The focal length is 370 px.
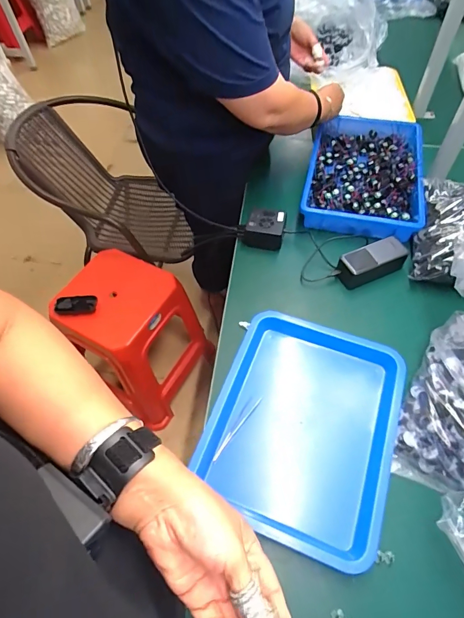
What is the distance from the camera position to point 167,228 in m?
1.413

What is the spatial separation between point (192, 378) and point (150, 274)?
0.481 metres

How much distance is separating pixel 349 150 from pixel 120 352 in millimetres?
821

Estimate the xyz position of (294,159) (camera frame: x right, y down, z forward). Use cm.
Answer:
(16.8, -39.9, 99.1)

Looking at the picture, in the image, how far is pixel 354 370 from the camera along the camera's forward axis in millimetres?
624

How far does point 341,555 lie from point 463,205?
62.8cm

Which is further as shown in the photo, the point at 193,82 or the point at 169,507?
the point at 193,82

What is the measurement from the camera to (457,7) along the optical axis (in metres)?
0.848

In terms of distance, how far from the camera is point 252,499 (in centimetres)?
53.9

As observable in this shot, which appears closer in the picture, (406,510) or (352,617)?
(352,617)

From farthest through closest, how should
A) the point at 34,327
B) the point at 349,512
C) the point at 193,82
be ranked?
1. the point at 193,82
2. the point at 349,512
3. the point at 34,327

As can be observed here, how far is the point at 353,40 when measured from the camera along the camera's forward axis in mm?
1178

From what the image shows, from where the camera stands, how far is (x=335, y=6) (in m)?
1.095

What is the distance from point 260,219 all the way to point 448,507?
0.570 m

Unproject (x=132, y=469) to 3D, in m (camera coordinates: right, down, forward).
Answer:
(-0.074, 0.120, 0.278)

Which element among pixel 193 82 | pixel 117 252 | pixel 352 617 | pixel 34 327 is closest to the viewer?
pixel 34 327

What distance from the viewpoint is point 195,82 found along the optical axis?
26.56 inches

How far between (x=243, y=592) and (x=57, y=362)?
22.7 centimetres

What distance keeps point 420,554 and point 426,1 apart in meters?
1.932

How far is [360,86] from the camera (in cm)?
111.0

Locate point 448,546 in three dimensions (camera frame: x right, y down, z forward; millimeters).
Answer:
(312, 343, 537)

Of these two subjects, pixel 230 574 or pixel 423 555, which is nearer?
pixel 230 574

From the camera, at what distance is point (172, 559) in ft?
0.906
